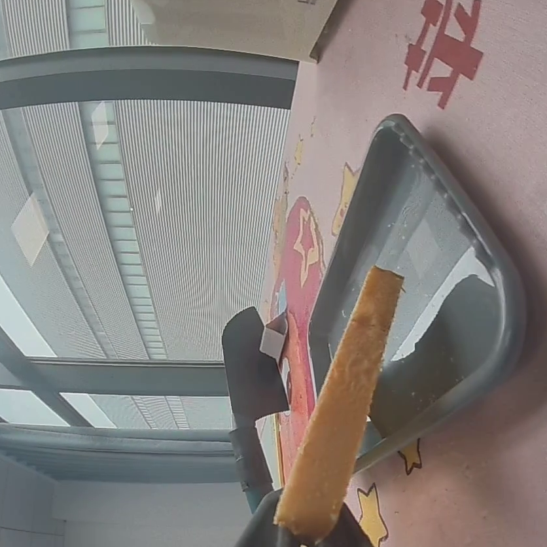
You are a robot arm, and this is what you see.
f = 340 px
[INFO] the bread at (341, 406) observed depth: 7.5 centimetres
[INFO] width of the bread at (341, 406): 1.2 centimetres
